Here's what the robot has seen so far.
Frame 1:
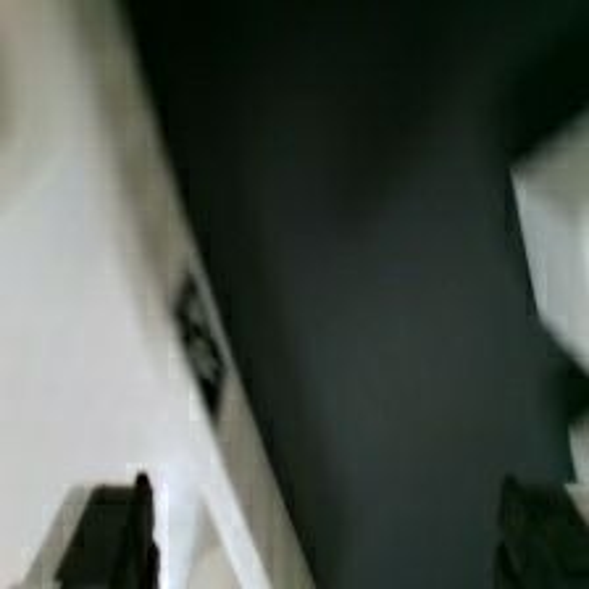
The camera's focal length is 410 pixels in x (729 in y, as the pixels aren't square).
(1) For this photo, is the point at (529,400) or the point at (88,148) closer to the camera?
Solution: The point at (88,148).
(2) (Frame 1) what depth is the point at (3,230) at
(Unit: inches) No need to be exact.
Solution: ~5 inches.
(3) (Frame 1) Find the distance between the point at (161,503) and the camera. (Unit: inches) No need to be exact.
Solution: ~5 inches.
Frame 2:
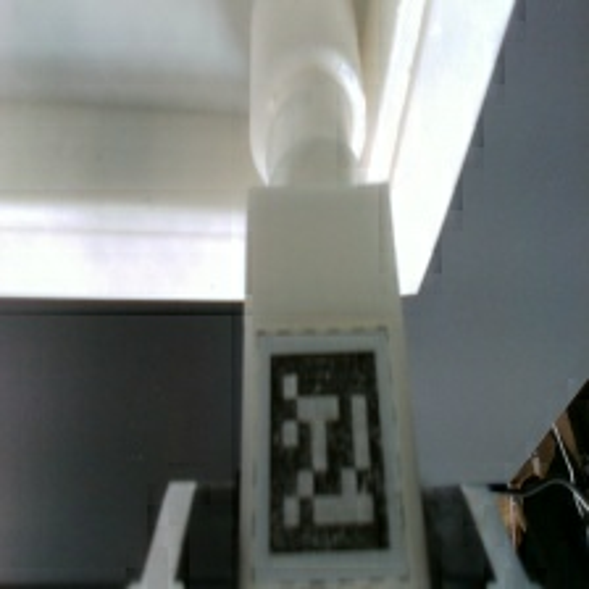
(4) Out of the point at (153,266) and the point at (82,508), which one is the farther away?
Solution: The point at (82,508).
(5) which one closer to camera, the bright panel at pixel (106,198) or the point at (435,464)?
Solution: The bright panel at pixel (106,198).
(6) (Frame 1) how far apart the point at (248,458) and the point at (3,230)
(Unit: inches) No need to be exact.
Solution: ~3 inches.
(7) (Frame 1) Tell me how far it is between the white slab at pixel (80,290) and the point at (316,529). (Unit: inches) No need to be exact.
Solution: ~3 inches.
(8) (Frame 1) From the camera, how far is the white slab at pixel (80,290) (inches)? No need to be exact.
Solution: ~5 inches.
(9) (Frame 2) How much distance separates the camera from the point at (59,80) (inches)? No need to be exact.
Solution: ~5 inches.
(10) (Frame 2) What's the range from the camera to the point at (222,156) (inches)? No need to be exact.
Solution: ~6 inches.
